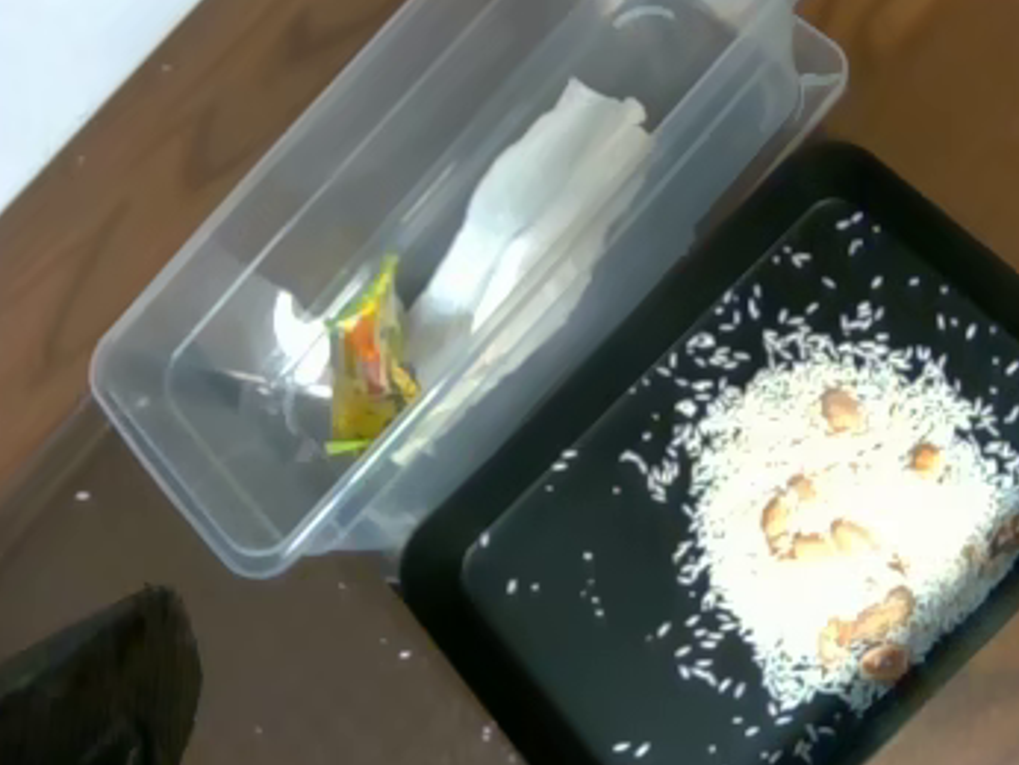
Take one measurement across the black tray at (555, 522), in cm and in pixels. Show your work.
True size ≈ 28.7 cm
Edges: (528, 761), (1012, 271)
Apparent size = sqrt((1012 - 528)^2 + (761 - 271)^2) = 689 px
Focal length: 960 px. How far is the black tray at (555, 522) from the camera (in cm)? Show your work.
Depth = focal length * true size / apparent size = 960 * 28.7 / 689 = 40.0 cm
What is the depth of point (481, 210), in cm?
45.3
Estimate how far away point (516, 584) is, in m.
0.425
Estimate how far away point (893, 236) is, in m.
0.425
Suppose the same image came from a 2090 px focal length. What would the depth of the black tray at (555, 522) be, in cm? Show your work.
Depth = focal length * true size / apparent size = 2090 * 28.7 / 689 = 87.1 cm
